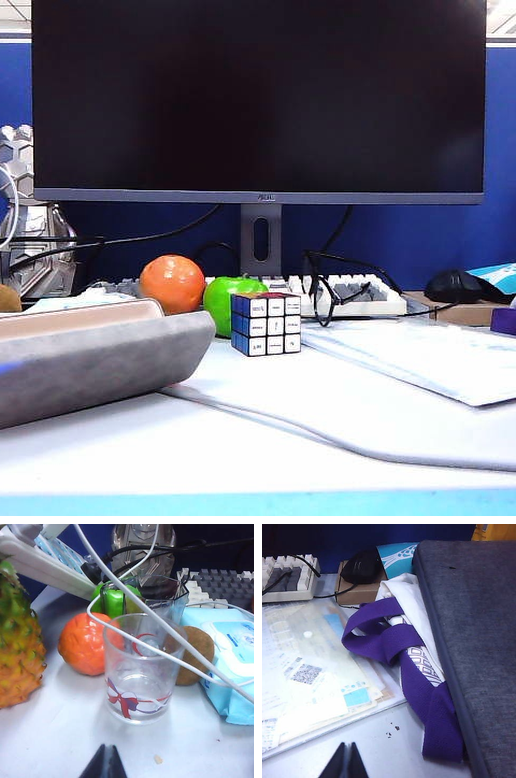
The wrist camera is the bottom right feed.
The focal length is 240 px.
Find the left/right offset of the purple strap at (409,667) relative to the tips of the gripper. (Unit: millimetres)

47 millimetres right

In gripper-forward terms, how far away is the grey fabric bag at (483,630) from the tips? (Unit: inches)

around 6.4 inches

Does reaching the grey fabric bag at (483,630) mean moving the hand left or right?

right

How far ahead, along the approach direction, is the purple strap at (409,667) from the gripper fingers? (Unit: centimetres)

around 14.2 centimetres

